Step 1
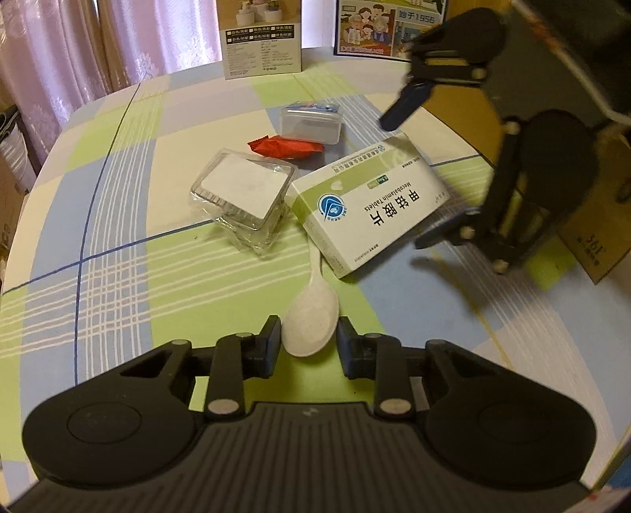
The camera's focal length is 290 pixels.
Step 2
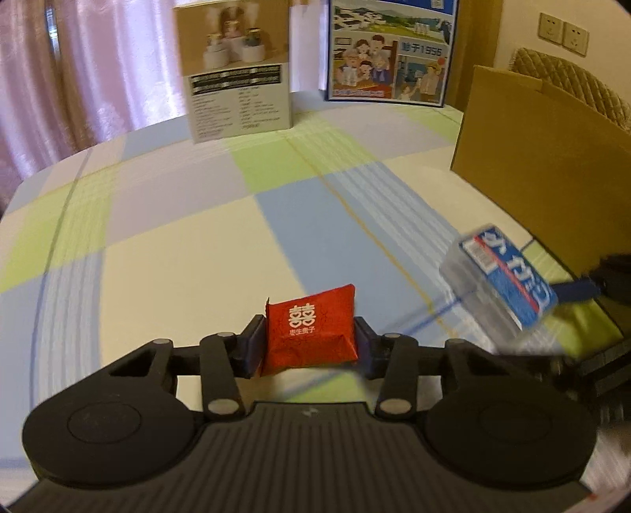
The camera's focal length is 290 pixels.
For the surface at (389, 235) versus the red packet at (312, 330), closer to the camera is the red packet at (312, 330).
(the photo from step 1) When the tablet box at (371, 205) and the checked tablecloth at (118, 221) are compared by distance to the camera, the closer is the tablet box.
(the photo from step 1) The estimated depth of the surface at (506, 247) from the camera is 5.0 in.
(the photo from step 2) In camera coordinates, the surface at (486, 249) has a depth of 6.7 in.
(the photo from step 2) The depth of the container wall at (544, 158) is 7.3 in.
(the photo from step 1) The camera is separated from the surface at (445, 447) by 1.7 in.
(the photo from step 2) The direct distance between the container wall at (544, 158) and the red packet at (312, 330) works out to 9.4 in.
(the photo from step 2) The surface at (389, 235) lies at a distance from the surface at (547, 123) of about 6.9 in.
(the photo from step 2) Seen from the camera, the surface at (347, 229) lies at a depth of 9.0 in.
